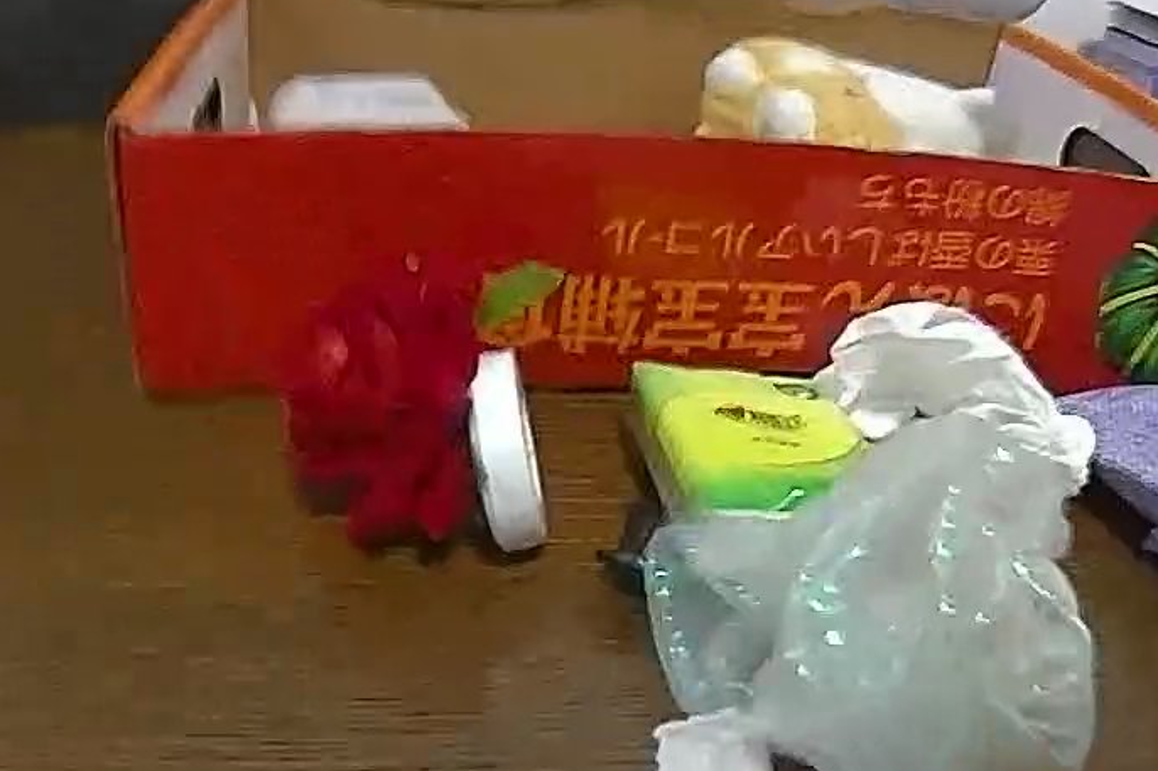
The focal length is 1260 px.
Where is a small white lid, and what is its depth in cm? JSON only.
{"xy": [508, 447], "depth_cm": 23.4}
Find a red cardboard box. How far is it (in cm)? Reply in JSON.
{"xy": [694, 279], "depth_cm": 30.6}
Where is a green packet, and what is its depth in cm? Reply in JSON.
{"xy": [745, 439], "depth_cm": 26.4}
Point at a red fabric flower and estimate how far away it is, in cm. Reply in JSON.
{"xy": [390, 414], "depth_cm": 23.5}
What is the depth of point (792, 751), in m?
0.167
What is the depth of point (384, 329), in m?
0.237
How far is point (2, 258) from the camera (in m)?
0.358
